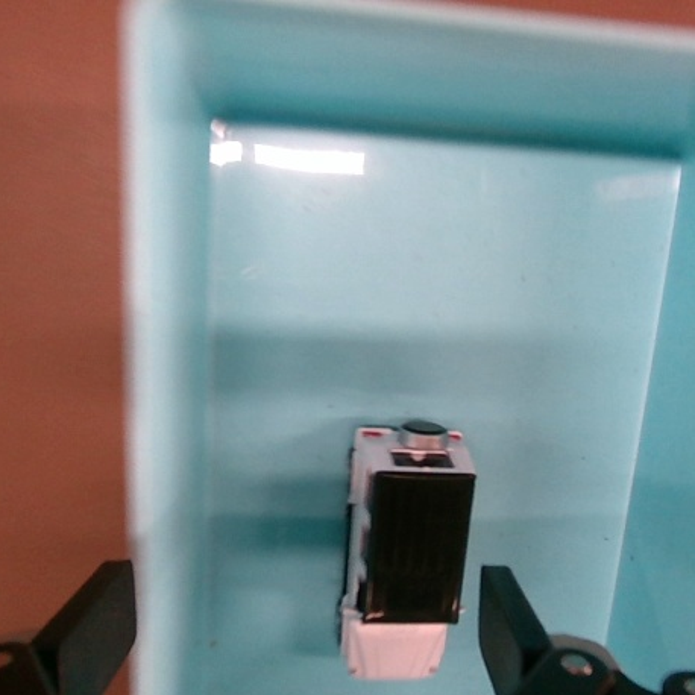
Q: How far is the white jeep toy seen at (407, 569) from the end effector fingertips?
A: 3.7 inches in a straight line.
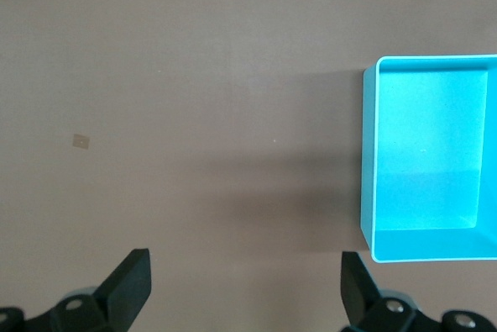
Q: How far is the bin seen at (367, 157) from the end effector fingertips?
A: 16.7 inches in a straight line.
